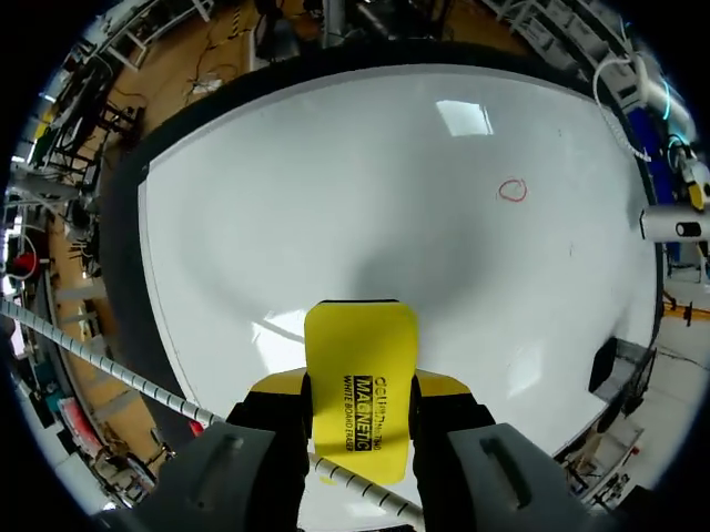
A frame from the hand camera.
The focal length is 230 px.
Guess how far the eraser @ (363, 378) is from the lens. -> Maybe 88 mm.
How far from the camera would you say the spot at (386, 118) is? -> 174 mm or so.
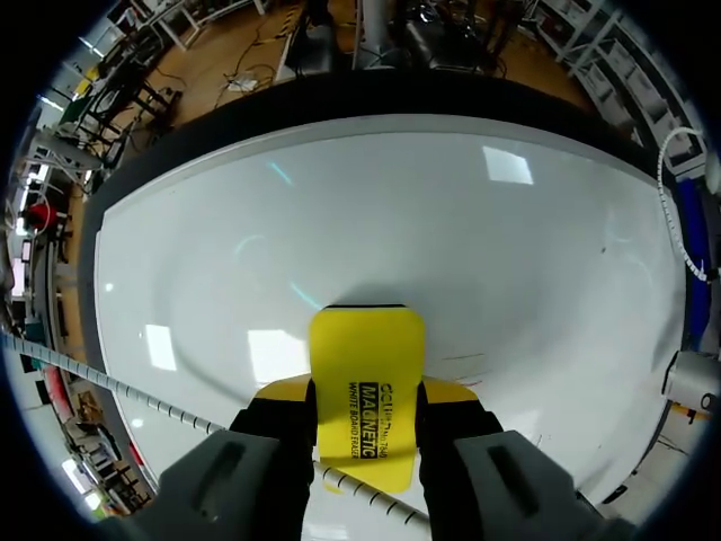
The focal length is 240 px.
Guess how far the yellow eraser @ (367, 379) is from the lens. -> Maybe 88 mm.
How far from the camera would you say the spot at (268, 225) is? -> 129 mm or so.
